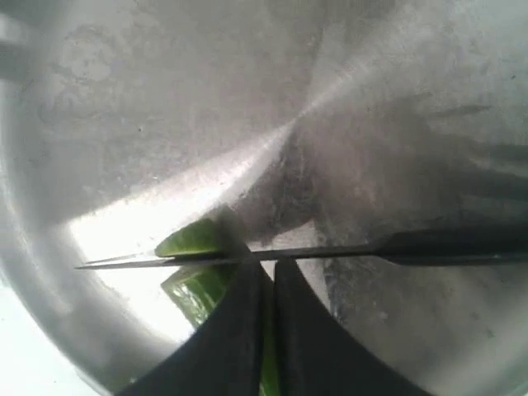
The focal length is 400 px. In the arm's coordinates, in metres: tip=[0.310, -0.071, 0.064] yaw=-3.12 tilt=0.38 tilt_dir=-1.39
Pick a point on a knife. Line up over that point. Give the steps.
Knife: pixel (330, 251)
Going straight down, the gripper lands at: (273, 260)
Error right in the picture ≈ 0.022 m
Error up in the picture ≈ 0.005 m
Picture right, in the arm's axes = (cos(yaw), sin(yaw)) = (cos(-3.12), sin(-3.12)) = (-1.000, -0.022)
Picture up, in the arm's axes = (-sin(yaw), cos(yaw)) = (0.022, -1.000)
Move = error right * picture right + error up * picture up = 0.022 * (-1.000, -0.022) + 0.005 * (0.022, -1.000) = (-0.022, -0.005) m
Target = tip + move = (0.310, -0.071) + (-0.022, -0.005) = (0.288, -0.076) m
Length of the move = sqrt((-0.022)^2 + (-0.005)^2) = 0.023 m
Lined up before the move (within 0.02 m)? 0.023 >= 0.02, so no
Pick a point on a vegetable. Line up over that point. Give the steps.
Vegetable: pixel (190, 240)
Going straight down, the gripper lands at: (273, 260)
Error right in the picture ≈ -0.028 m
Error up in the picture ≈ 0.012 m
Picture right, in the arm's axes = (cos(yaw), sin(yaw)) = (cos(-3.12), sin(-3.12)) = (-1.000, -0.022)
Picture up, in the arm's axes = (-sin(yaw), cos(yaw)) = (0.022, -1.000)
Move = error right * picture right + error up * picture up = -0.028 * (-1.000, -0.022) + 0.012 * (0.022, -1.000) = (0.028, -0.011) m
Target = tip + move = (0.310, -0.071) + (0.028, -0.011) = (0.338, -0.082) m
Length of the move = sqrt(0.028^2 + (-0.011)^2) = 0.030 m
Lined up before the move (within 0.02 m)? 0.030 >= 0.02, so no
